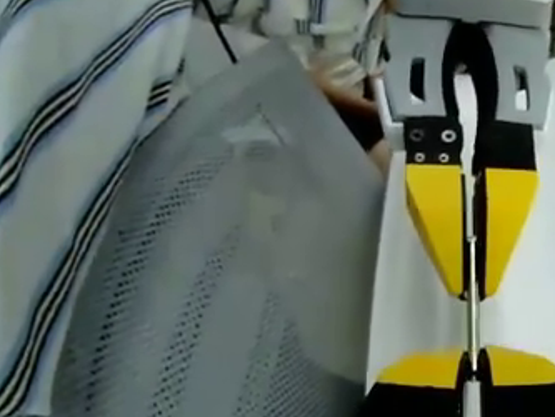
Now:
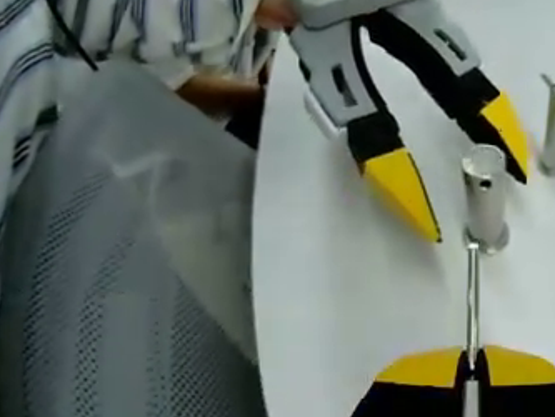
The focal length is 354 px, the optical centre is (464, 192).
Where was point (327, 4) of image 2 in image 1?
moved
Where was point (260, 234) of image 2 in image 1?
[387, 259]
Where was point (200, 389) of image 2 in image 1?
[297, 384]
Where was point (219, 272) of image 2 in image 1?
[338, 282]
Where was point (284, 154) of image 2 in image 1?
hidden
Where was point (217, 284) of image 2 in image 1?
[334, 292]
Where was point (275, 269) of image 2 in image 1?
[400, 295]
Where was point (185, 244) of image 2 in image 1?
[314, 248]
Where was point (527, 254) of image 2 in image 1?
out of view
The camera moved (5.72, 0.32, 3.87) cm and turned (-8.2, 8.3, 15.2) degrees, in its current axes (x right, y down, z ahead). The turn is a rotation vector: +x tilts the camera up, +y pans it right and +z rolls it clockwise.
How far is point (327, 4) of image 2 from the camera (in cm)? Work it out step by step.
Match in image 1: it moved, so can't triangulate
Depth ≈ 14.6 cm
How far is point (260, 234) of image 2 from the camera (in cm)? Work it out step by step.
Match in image 1: (387, 259)
Lens distortion: too large to triangulate
Depth ≈ 21.6 cm
